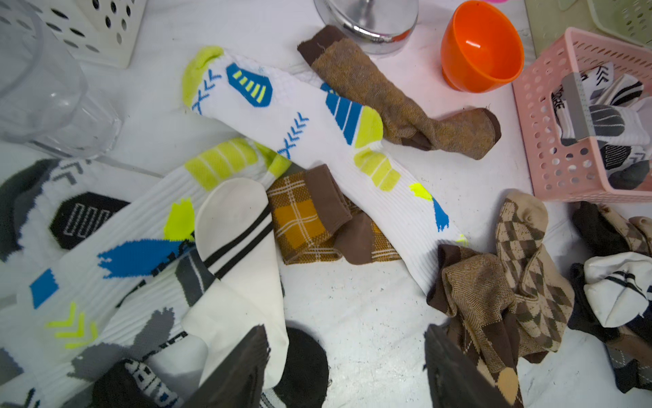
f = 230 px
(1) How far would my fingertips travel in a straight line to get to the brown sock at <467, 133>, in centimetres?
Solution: approx 28.4 centimetres
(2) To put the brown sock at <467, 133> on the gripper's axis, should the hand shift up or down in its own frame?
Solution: up
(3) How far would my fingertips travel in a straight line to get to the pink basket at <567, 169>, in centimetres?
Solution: approx 36.9 centimetres
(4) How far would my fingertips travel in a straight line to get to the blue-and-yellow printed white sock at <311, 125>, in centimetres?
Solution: approx 19.0 centimetres
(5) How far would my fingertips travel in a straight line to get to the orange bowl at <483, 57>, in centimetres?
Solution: approx 40.0 centimetres
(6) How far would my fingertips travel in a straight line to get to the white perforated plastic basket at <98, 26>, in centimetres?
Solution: approx 27.1 centimetres
